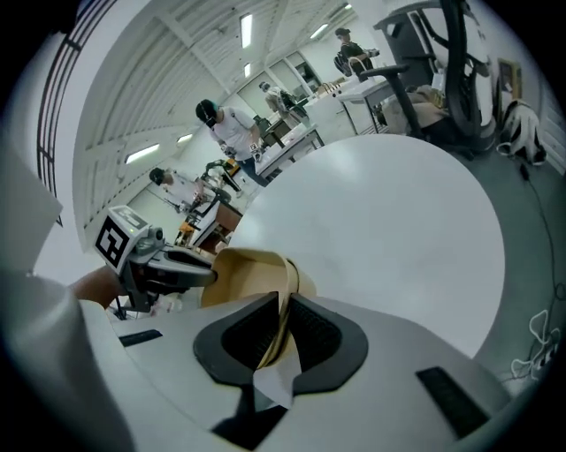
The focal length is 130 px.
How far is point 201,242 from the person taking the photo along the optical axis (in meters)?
1.577

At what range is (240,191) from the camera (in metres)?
3.745

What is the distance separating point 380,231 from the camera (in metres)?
0.142

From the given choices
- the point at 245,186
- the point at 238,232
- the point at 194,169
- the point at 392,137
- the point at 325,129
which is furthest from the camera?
the point at 194,169

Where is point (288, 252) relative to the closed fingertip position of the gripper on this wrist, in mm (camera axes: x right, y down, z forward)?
(15, -14, 122)

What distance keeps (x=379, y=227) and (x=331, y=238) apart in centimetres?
6.7

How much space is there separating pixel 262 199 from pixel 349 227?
0.266 metres

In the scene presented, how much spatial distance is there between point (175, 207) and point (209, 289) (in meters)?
4.977

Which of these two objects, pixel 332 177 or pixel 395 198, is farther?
pixel 332 177

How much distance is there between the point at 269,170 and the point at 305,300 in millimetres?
1261

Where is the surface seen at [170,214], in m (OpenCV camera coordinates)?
(-3.612, -0.460, 3.484)

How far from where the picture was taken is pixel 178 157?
421.9cm

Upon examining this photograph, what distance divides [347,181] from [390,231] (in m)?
0.120

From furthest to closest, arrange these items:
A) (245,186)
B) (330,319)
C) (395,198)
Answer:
1. (245,186)
2. (395,198)
3. (330,319)

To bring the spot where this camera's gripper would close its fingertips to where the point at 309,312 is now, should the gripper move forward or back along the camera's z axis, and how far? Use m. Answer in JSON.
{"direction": "back", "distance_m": 0.030}

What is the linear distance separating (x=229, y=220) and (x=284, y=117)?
98.57 inches

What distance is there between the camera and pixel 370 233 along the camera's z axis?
0.150m

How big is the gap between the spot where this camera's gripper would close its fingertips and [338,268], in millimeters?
93

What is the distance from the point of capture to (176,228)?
3.467 metres

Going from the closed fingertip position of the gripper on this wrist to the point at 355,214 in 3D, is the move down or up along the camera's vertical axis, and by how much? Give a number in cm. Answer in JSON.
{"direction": "up", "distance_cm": 7.5}

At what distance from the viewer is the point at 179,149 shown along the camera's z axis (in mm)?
4064

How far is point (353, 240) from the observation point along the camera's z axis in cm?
16.3

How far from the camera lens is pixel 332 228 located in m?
0.195

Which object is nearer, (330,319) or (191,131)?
(330,319)

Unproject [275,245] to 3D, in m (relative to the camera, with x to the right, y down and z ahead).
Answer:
(-0.017, 0.032, 0.257)

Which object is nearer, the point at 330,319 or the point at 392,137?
the point at 330,319

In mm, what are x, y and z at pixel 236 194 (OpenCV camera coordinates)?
(-1408, -1029, 3766)
